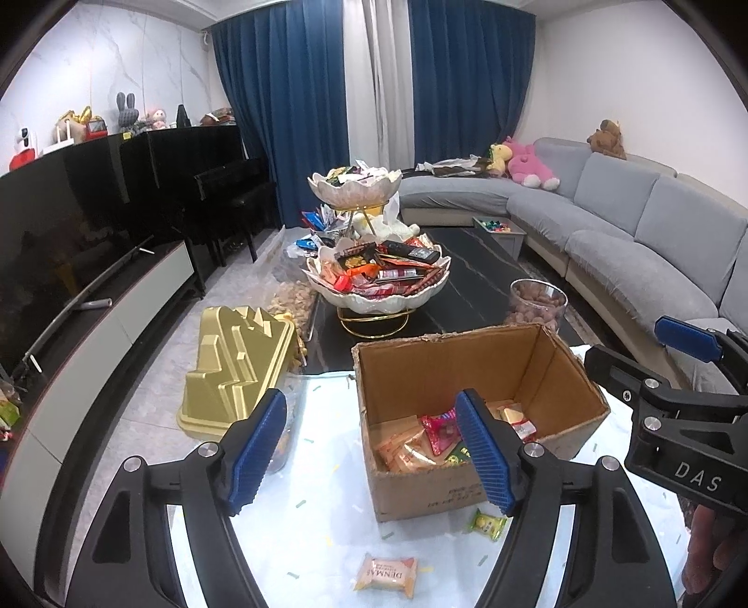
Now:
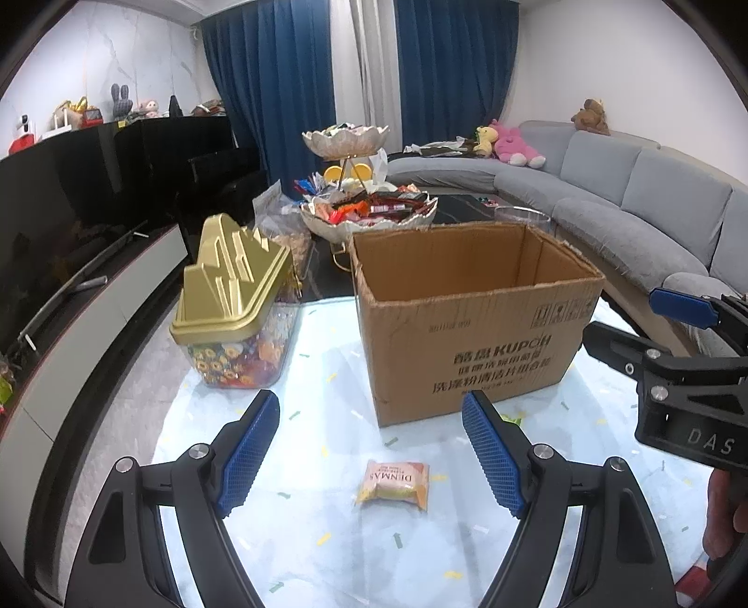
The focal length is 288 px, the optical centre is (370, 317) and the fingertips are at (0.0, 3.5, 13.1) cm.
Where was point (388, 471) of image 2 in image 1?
[383, 569]
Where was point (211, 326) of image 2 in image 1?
[217, 428]
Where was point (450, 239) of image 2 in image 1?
[460, 347]
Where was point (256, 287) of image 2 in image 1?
[260, 386]
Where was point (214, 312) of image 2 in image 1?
[219, 416]
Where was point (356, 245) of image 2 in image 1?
[361, 355]
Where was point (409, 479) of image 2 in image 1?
[400, 576]
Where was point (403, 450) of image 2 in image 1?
[397, 543]
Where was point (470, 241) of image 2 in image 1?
[481, 347]
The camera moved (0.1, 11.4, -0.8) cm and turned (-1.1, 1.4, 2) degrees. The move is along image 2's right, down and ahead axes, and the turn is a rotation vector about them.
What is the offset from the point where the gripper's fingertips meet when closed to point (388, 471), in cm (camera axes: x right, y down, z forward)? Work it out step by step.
Same point in image 1: (383, 569)
Lens distortion: too large to triangulate
Depth by eye ~ 21.5 cm
Right of the camera ~ 1.5 cm
Down from the camera ~ 12.8 cm
From the fingertips = (right, down, depth) - fingertips = (1.5, 12.8, 21.5) - (0.0, 3.5, 13.1) = (1.5, 9.3, 8.4) cm
Would the fingertips close on that exact spot? no
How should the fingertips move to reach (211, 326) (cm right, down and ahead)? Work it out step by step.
Same point in image 1: (217, 428)
Lens distortion: too large to triangulate
Depth by eye ~ 27.5 cm
Right of the camera ~ -17.1 cm
Down from the camera ~ 0.9 cm
From the fingertips = (right, down, depth) - fingertips = (-17.1, 0.9, 27.5) - (0.0, 3.5, 13.1) = (-17.1, -2.6, 14.4) cm
Would the fingertips close on that exact spot? no
